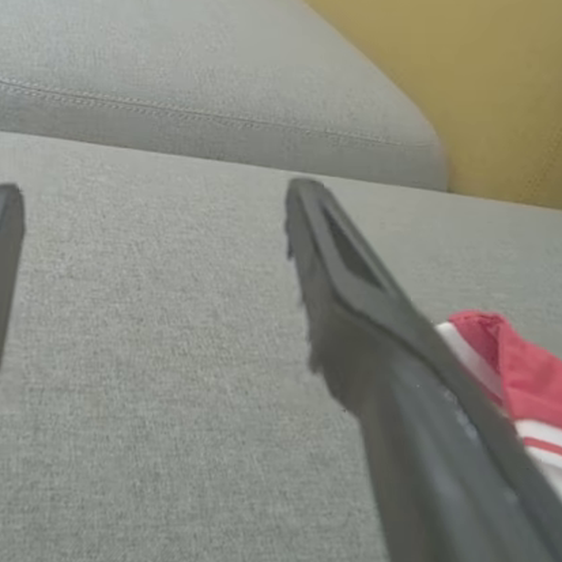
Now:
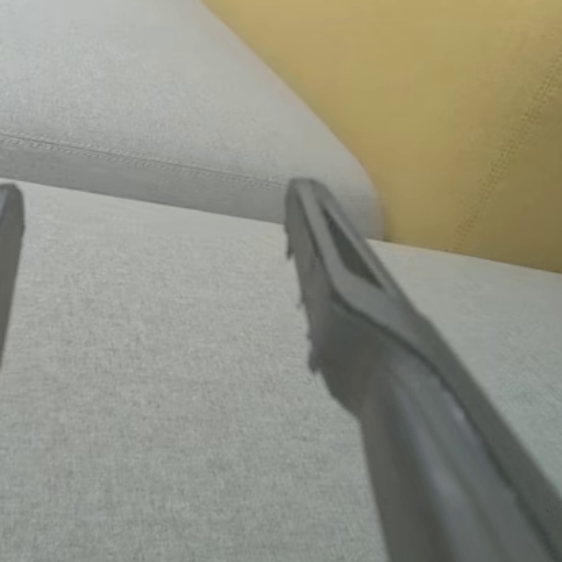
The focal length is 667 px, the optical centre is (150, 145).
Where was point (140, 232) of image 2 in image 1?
[203, 192]
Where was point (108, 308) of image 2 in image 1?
[179, 279]
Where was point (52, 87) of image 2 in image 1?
[93, 38]
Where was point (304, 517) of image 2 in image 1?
hidden
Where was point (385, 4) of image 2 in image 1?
out of view
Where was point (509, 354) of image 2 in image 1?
out of view
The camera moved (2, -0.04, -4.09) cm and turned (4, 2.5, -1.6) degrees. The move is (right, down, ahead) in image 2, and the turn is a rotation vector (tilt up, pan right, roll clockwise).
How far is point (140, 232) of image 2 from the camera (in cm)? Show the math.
Same point in image 1: (203, 192)
Lens distortion: small
With the camera's turn undone = (203, 192) rotated by (-4, -2.5, 1.6) degrees = (172, 240)
Disparity in x = 172 - 140 = 32 px
Pixels from centre = 172 - 150 = 22 px
Depth = (focal length · move right - pixels from centre · move ahead) / disparity = (667 · 2 - 22 · (-4.09)) / 32 = (1334 - (-89.98)) / 32 = 1423.98 / 32 = 44.5 cm
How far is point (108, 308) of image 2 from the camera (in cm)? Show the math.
Same point in image 1: (179, 279)
Lens distortion: small
With the camera's turn undone = (179, 279) rotated by (-4, -2.5, 1.6) degrees = (146, 328)
Disparity in x = 146 - 108 = 38 px
Pixels from centre = 146 - 150 = -4 px
Depth = (focal length · move right - pixels from centre · move ahead) / disparity = (667 · 2 - (-4) · (-4.09)) / 38 = (1334 - 16.36) / 38 = 1317.64 / 38 = 34.7 cm
